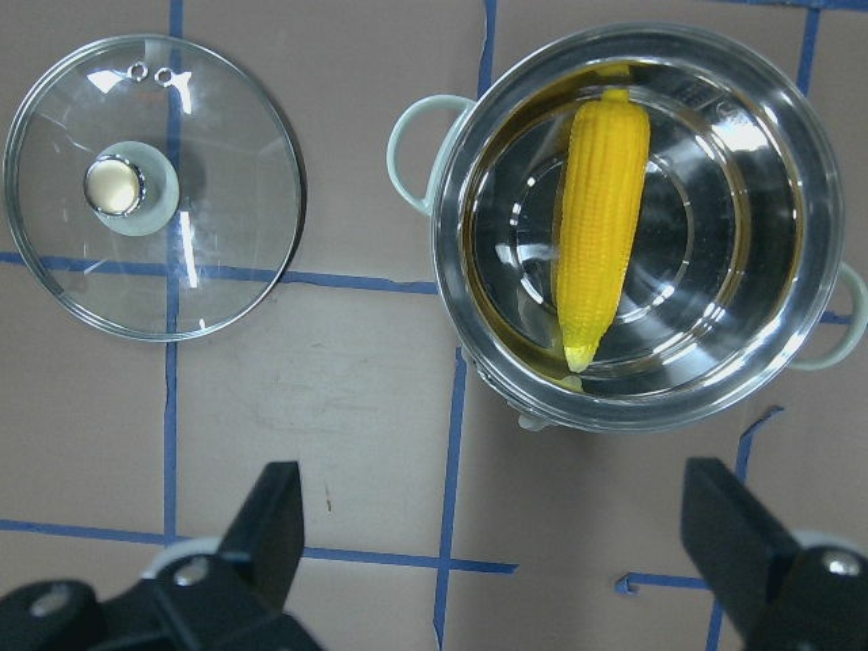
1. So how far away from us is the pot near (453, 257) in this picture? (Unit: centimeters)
~37.7 cm.
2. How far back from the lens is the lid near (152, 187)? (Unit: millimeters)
~460 mm.
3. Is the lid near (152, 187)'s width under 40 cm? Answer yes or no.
Yes.
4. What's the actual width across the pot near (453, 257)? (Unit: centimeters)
~23.3 cm.
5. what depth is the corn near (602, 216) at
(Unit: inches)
~16.0 in.
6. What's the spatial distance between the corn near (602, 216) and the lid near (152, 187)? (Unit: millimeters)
~319 mm.
